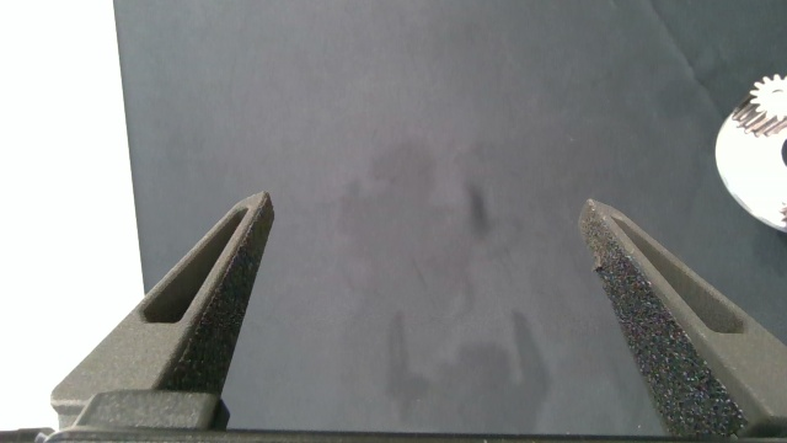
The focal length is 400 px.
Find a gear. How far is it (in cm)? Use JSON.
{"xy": [760, 112], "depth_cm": 32.4}
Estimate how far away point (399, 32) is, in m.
0.447
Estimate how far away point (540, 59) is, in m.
0.408
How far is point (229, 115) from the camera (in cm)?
45.4
